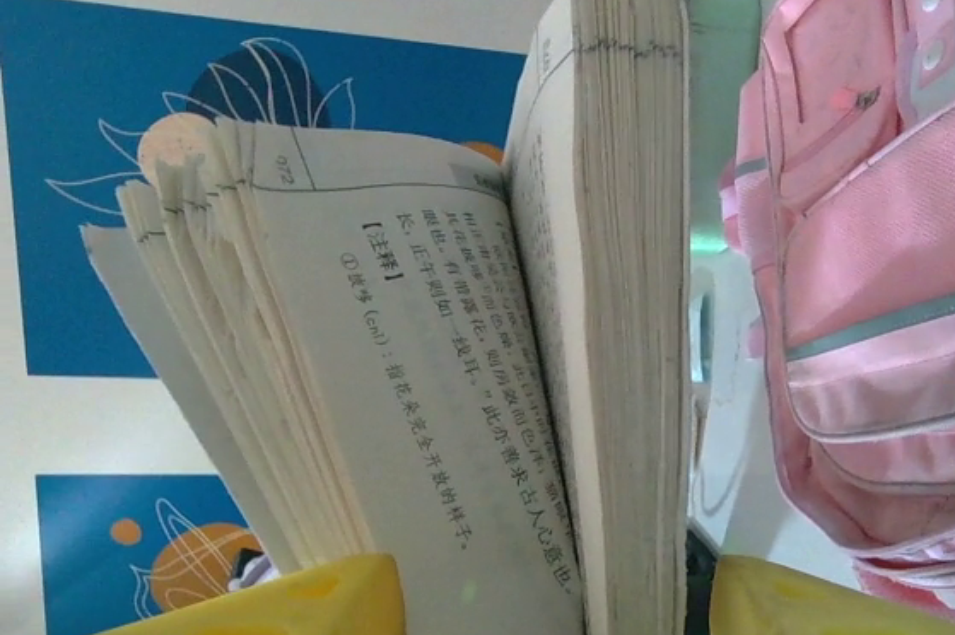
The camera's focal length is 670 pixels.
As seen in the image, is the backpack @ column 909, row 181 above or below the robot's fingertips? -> Above.
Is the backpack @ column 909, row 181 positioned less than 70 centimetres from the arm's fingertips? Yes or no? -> Yes.
